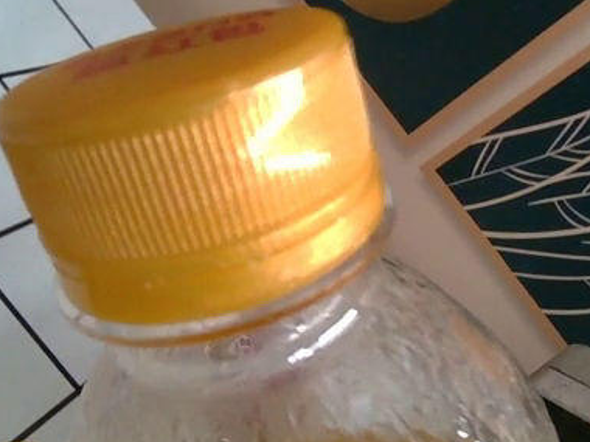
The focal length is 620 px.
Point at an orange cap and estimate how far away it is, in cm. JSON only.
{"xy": [196, 172], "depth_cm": 6.7}
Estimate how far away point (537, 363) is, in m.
0.63
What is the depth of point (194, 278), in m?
0.07
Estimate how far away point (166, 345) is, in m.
0.08
